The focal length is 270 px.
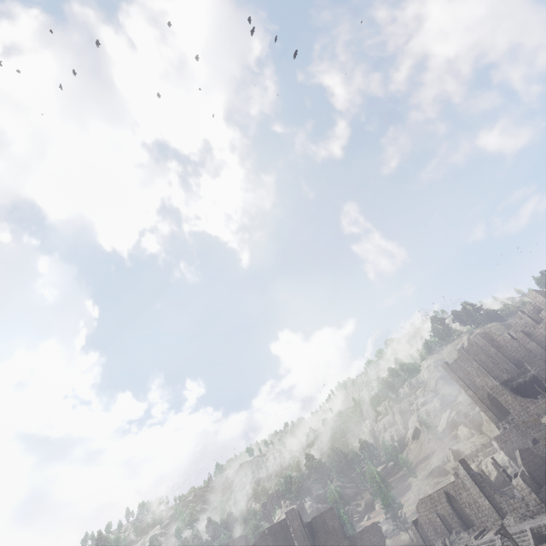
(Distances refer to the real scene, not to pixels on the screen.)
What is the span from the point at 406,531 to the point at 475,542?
25.6 metres

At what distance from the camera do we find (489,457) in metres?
55.1

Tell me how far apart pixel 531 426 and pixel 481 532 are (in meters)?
14.6

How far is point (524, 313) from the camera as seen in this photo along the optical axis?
50.6m

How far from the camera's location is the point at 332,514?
153 feet

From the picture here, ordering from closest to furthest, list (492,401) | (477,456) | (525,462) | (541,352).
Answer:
(525,462), (541,352), (492,401), (477,456)

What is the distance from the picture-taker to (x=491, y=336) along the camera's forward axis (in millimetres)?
47750

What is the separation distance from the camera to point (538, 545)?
24359 millimetres

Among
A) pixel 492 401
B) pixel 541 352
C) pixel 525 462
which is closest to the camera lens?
pixel 525 462

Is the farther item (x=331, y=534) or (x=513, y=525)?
(x=331, y=534)

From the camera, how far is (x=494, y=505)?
31.0 metres

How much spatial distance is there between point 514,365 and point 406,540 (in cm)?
3844

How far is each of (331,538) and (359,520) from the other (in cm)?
4429

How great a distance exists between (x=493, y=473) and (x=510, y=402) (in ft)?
91.3

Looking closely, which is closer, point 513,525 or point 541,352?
point 513,525

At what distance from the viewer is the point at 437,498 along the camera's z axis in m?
36.8

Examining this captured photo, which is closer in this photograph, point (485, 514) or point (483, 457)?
point (485, 514)

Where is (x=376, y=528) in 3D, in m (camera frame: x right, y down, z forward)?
(17.15, 42.26, 45.16)

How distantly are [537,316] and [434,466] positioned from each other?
49.8 metres

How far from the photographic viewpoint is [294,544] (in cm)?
4219

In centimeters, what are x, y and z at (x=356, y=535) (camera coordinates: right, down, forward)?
(1375, 4336, 4512)

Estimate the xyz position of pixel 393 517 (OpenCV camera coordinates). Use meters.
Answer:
(22.66, 45.88, 51.25)

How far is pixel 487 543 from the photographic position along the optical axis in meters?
28.5
